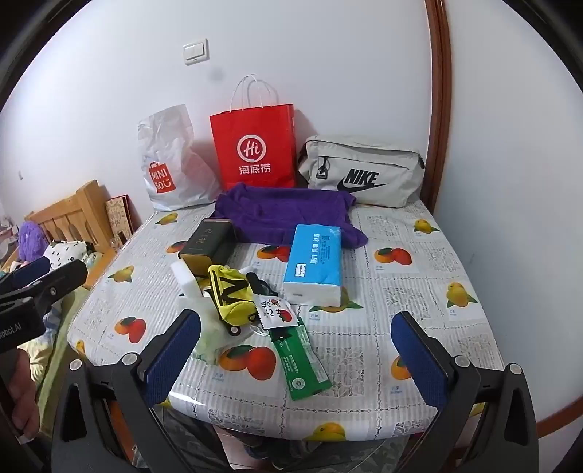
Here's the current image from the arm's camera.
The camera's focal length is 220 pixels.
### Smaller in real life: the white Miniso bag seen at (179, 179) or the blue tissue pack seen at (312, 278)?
blue tissue pack

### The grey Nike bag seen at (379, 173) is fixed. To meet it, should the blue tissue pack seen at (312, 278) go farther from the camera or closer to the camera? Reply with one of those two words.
farther

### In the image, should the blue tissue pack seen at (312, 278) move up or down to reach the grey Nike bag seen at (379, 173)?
up

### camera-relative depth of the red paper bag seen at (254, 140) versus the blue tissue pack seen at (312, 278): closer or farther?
farther

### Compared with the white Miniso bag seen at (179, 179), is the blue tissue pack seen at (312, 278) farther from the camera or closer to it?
closer

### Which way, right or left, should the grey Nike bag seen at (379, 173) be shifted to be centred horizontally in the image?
left

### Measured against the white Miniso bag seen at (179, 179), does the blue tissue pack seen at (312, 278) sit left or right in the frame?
right

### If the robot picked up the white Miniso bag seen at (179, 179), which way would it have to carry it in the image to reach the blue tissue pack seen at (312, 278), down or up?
down

